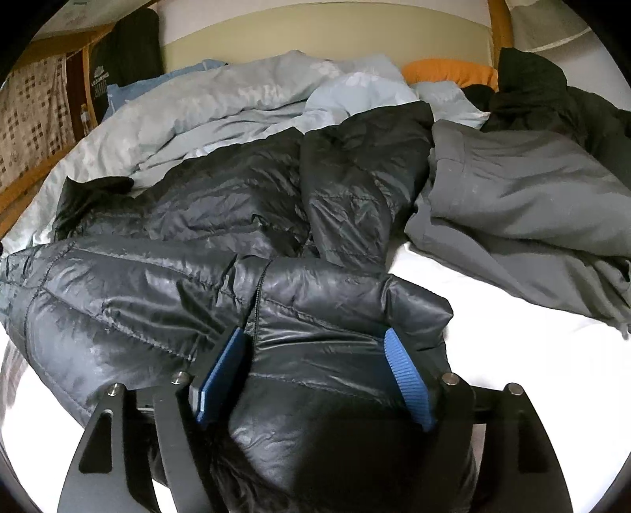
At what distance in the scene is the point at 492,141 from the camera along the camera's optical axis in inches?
6.62

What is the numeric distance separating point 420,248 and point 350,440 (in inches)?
5.80

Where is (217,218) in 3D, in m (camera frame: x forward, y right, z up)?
(0.182, -0.079, 0.039)

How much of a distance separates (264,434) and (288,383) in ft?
0.089

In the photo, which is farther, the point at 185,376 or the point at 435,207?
the point at 435,207

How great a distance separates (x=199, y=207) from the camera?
0.621ft

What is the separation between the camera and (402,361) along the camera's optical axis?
0.294ft

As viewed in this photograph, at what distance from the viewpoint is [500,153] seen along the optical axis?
149 mm

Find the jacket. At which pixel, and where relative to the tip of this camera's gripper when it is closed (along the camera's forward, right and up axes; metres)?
(177, 284), offset (-0.002, -0.082, 0.026)

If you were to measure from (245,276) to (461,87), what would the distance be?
81.9 cm

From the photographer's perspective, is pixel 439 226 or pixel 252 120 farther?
pixel 252 120

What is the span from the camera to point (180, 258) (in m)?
0.134

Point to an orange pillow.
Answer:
[449, 73]

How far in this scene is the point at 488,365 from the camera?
103mm

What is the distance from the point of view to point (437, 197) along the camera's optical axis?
14.3 cm

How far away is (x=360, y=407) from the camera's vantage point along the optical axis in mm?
85

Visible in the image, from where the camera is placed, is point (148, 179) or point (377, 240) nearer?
point (377, 240)

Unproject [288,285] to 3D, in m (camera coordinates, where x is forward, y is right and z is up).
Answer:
(0.120, -0.013, -0.009)

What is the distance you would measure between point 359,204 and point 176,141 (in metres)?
0.559
